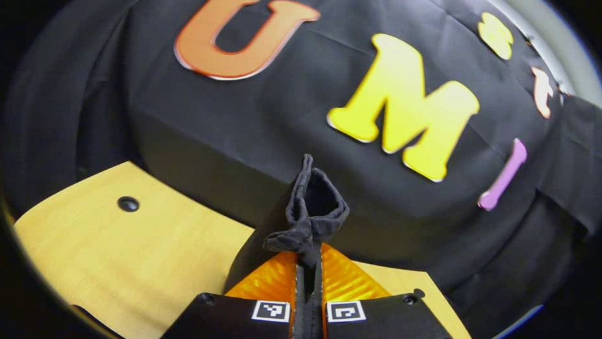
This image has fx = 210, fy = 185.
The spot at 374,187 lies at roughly 47.3 centimetres from the camera.
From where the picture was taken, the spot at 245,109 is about 41.8 centimetres away.
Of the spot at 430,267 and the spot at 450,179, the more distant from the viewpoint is the spot at 430,267.
